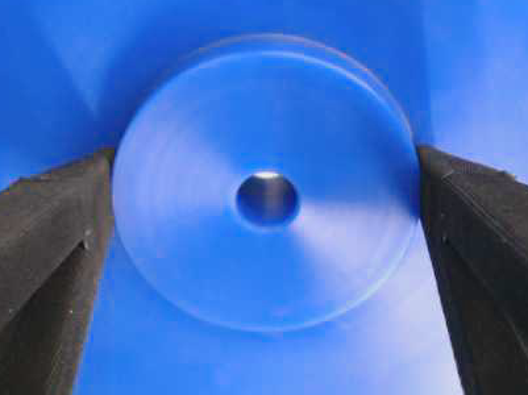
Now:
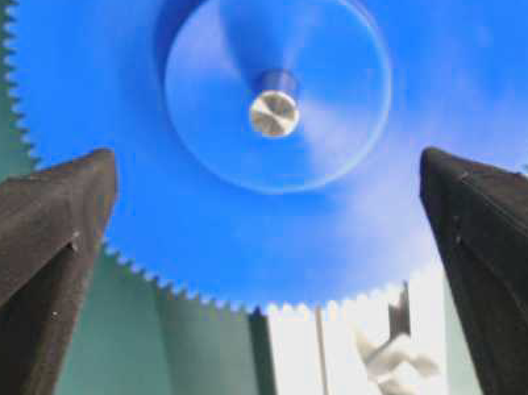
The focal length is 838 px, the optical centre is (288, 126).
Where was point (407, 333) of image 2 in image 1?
hidden
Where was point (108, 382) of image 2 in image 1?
hidden
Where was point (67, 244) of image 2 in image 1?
on the gripper
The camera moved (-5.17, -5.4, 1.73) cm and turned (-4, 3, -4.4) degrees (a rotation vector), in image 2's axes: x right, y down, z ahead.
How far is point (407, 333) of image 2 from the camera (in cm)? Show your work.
Match in image 1: hidden, so can't triangulate
Depth ≈ 29.2 cm
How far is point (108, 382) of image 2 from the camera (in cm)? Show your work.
Match in image 1: hidden, so can't triangulate
Depth ≈ 32.4 cm
